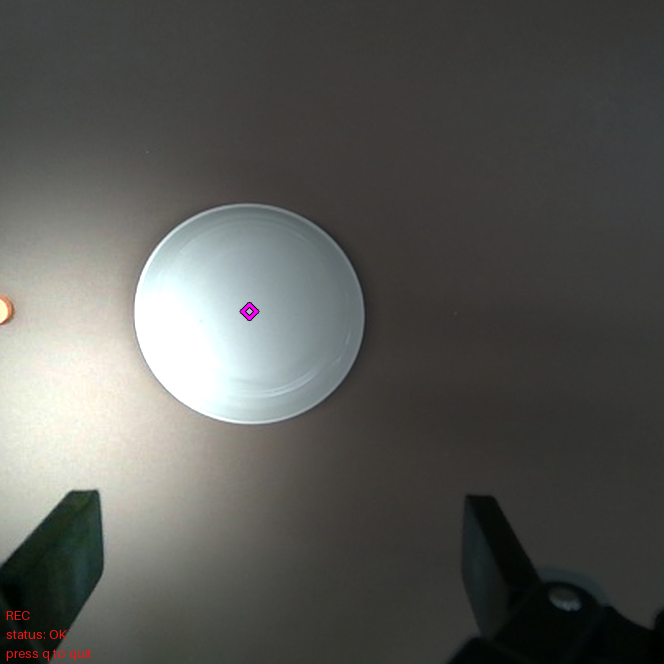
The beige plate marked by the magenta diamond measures 20.1 centimeters across.
